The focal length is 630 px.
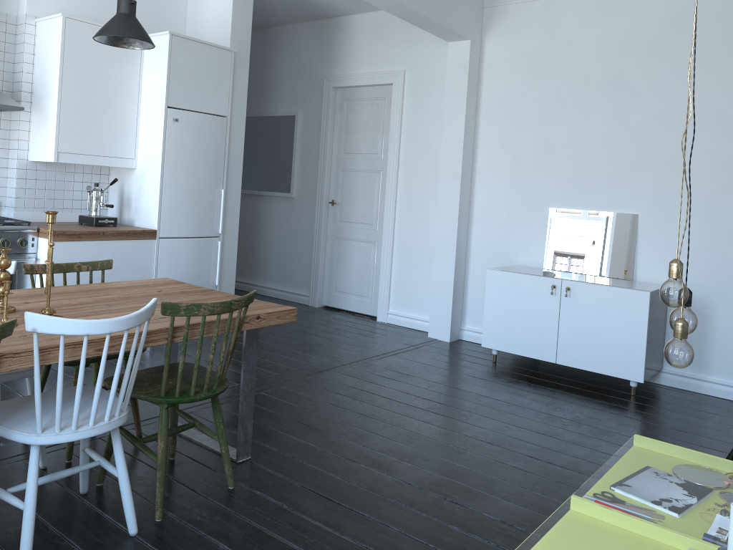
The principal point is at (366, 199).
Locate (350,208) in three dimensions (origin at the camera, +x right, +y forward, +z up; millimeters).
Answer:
(-168, 6587, -86)

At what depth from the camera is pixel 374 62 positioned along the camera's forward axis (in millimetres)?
6381

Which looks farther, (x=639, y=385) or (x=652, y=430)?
(x=639, y=385)

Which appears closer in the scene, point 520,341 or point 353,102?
point 520,341

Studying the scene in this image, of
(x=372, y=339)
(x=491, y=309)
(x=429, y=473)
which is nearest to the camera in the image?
(x=429, y=473)

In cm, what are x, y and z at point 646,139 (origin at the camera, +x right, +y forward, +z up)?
(212, 477, 46)

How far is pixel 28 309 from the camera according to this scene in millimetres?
2534

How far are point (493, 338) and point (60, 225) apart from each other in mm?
3342

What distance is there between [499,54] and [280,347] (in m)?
3.11

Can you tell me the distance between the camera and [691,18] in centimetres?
461

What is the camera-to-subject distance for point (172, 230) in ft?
15.9

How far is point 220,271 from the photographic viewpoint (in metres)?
5.25

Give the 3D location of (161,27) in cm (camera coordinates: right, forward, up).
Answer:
(-178, 547, 149)

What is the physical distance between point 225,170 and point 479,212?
2.24 meters

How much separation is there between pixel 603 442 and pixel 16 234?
12.5 feet

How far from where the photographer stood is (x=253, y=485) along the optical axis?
2678 millimetres

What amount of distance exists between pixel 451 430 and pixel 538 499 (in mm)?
786

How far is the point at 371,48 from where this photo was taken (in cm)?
642

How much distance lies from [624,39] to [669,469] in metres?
5.58

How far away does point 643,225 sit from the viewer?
15.6 ft

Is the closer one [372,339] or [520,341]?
[520,341]

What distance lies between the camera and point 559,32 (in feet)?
17.1

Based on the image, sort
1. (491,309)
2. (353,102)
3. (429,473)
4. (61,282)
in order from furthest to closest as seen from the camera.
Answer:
(353,102)
(491,309)
(61,282)
(429,473)
